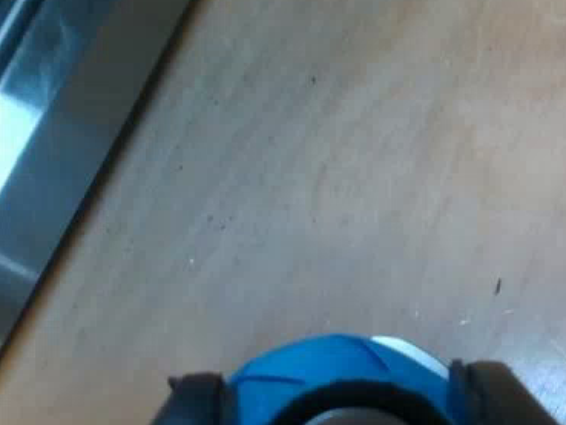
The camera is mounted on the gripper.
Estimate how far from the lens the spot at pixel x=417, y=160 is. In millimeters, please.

249

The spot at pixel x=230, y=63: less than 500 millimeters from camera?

yes

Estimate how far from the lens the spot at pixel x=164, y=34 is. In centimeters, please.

23.7

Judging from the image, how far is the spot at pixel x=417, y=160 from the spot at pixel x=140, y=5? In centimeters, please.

8.2

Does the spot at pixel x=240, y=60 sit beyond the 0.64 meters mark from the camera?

no

